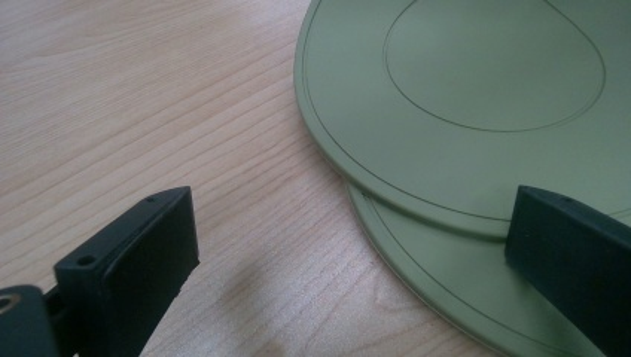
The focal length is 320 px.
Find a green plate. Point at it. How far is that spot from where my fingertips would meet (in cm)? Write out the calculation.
Where the fingertips would meet: at (343, 200), depth ~ 11.4 cm
Green plate: at (450, 265), depth ~ 10.0 cm
Ahead = object depth - fingertip depth = 10.0 - 11.4 = -1.4 cm
Right of the fingertips ~ 3.2 cm
Down from the fingertips ~ 2.0 cm
Straight-line distance = sqrt(ahead**2 + right**2 + down**2) = sqrt((-1.4)**2 + 3.2**2 + 2.0**2) = 4.0 cm
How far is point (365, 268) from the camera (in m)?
0.113
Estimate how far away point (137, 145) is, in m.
0.155
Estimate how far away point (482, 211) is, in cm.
10.1
